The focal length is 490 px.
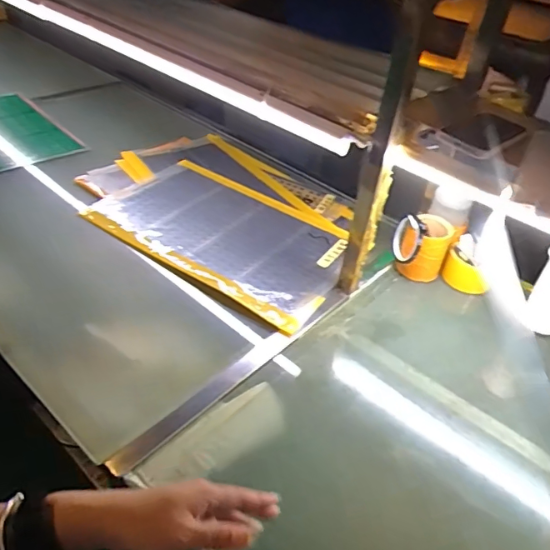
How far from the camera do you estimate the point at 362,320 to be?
0.84 meters

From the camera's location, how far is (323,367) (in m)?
0.75

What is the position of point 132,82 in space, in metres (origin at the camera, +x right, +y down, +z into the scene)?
(-0.411, -0.554, 1.418)

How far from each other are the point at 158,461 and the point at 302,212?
59.5cm

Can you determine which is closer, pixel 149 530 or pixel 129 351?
pixel 149 530

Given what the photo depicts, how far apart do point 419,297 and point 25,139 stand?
2.970ft

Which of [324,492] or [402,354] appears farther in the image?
[402,354]

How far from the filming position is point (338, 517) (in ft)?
2.03

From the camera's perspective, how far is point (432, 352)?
2.585ft

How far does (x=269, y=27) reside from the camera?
3.141 feet

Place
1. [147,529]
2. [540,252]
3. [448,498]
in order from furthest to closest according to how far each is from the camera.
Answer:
[540,252] > [448,498] > [147,529]

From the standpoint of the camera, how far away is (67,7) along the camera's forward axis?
34.47 inches

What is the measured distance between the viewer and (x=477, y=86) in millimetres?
850

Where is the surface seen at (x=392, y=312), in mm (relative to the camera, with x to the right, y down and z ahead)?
(215, 69, 900)

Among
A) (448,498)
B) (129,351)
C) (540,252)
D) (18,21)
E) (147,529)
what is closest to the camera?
(147,529)

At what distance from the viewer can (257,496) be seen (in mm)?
465

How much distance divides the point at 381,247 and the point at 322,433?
0.46 m

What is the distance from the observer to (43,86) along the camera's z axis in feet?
5.00

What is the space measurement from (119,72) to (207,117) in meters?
0.28

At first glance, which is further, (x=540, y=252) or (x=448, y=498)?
(x=540, y=252)

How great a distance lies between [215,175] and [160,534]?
2.580 ft

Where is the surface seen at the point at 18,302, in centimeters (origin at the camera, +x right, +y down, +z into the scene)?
(-39.8, 4.3, 76.7)

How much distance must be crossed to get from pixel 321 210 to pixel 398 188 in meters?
0.17
